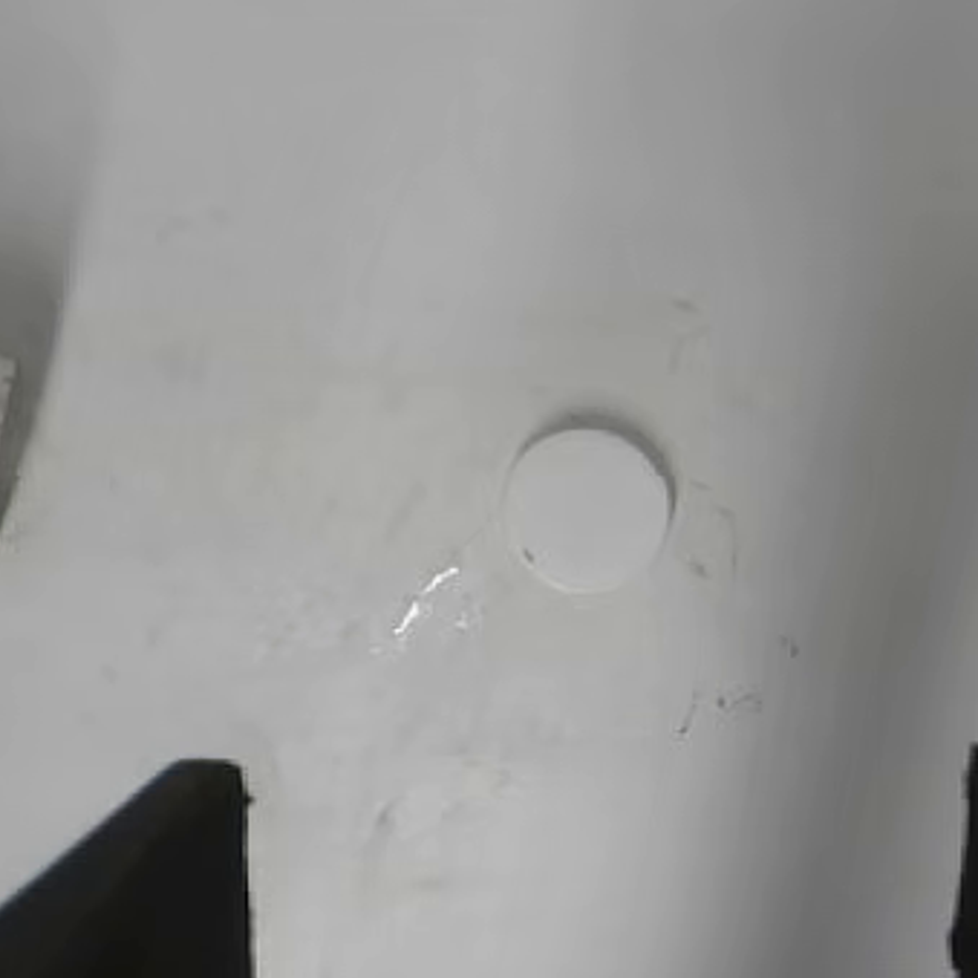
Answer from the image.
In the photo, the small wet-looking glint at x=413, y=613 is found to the left of the gripper.
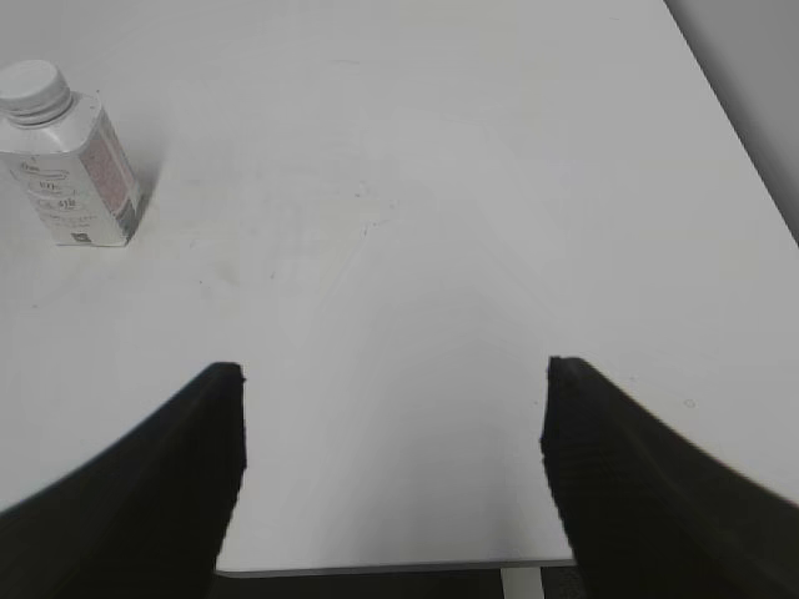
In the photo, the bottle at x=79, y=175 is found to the left of the gripper.
